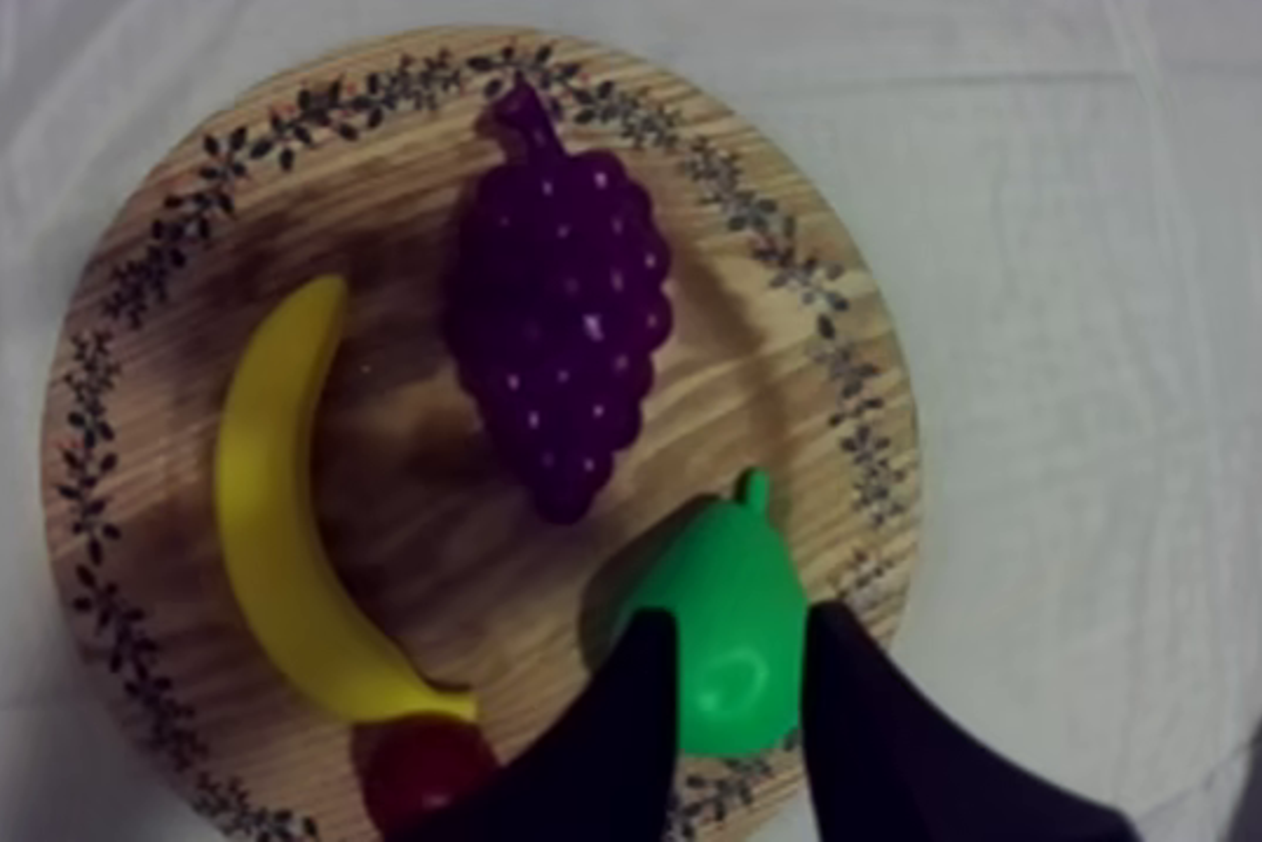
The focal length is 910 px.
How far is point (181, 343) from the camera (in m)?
0.281
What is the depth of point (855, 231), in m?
0.349
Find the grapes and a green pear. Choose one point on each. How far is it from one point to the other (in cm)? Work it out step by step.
Grapes: at (557, 315), depth ~ 26.7 cm
Green pear: at (723, 627), depth ~ 27.2 cm
Gap in the image plane ~ 10.7 cm
Depth gap = 27.2 - 26.7 = 0.5 cm
Distance = sqrt(gap in the image plane**2 + depth gap**2) = sqrt(10.7**2 + 0.5**2) = 10.7 cm
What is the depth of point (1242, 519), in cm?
39.5
